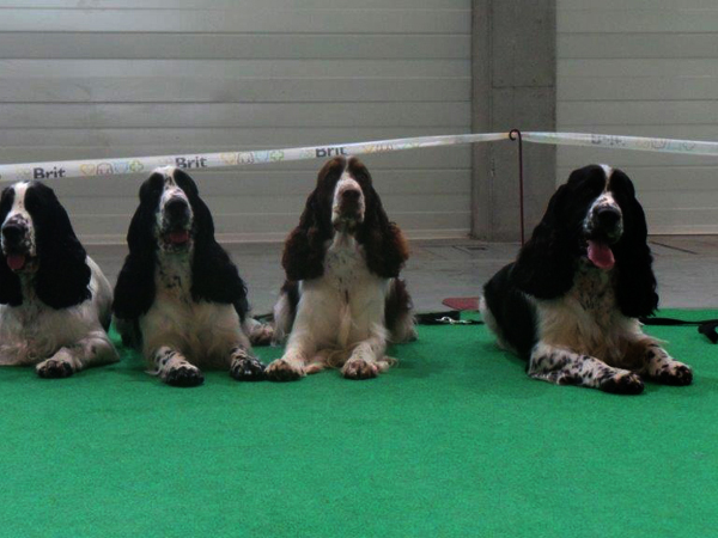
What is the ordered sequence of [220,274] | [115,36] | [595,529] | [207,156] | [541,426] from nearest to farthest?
[595,529] → [541,426] → [220,274] → [207,156] → [115,36]

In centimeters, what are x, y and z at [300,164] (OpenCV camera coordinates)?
(-67, -122, 1194)

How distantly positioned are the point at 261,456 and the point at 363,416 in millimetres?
670

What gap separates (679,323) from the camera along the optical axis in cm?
634

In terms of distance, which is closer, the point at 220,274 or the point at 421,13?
the point at 220,274

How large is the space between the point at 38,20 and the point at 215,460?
9247mm

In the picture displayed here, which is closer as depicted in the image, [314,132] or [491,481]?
[491,481]

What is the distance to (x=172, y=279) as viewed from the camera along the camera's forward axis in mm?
5038

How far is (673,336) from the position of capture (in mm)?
6020

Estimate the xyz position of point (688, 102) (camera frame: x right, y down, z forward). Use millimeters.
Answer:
(3889, -1970, 12259)

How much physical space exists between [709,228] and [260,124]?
550 cm

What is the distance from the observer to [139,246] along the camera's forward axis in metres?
4.98

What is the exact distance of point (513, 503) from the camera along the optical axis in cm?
297

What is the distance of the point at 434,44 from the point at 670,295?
538 centimetres

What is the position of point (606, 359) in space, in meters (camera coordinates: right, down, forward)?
(1.17, 0.43, 4.90)

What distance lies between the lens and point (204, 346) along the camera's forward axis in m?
5.12

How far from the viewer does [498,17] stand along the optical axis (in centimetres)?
1146

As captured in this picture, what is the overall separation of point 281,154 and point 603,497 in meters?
5.31

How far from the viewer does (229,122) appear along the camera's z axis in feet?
38.8

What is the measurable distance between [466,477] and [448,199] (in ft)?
30.2

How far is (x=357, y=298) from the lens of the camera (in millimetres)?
5217

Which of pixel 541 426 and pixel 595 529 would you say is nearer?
pixel 595 529

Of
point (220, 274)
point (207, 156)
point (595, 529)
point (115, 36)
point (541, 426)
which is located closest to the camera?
point (595, 529)
